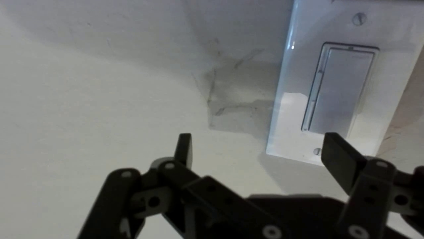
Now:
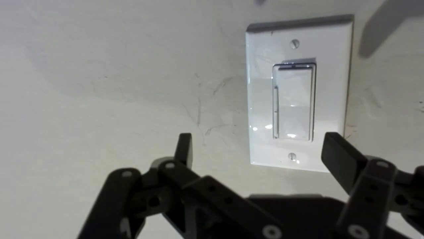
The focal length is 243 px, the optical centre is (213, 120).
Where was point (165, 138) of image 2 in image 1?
[164, 112]
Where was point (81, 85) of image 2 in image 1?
[53, 31]
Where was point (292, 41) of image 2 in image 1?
[358, 15]
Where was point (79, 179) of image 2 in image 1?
[47, 146]
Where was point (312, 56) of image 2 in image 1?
[378, 39]
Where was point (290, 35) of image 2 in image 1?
[357, 7]
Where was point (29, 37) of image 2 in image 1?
out of view
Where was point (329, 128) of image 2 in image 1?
[371, 127]
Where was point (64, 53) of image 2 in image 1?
out of view
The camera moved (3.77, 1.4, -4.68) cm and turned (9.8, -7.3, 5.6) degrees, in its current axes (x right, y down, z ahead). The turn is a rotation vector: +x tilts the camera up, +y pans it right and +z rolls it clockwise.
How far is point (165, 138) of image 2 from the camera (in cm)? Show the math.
Match in image 1: (164, 112)
Lens distortion: small
With the camera's turn undone = (164, 112) rotated by (-9.8, 7.3, -5.6) degrees = (197, 157)
Disparity in x = 197 - 165 = 32 px
Pixels from centre = 197 - 213 = -16 px
Depth = (focal length × move right - pixels from centre × move ahead) / disparity = (243 × 3.77 - (-16) × (-4.68)) / 32 = (916.11 - 74.88) / 32 = 841.23 / 32 = 26.3 cm
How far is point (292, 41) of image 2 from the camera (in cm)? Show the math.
Match in image 1: (358, 15)
Lens distortion: small
With the camera's turn undone = (358, 15) rotated by (-9.8, 7.3, -5.6) degrees = (383, 40)
Disparity in x = 383 - 292 = 91 px
Pixels from centre = 383 - 213 = 170 px
Depth = (focal length × move right - pixels from centre × move ahead) / disparity = (243 × 3.77 - 170 × (-4.68)) / 91 = (916.11 - (-795.6)) / 91 = 1711.71 / 91 = 18.8 cm
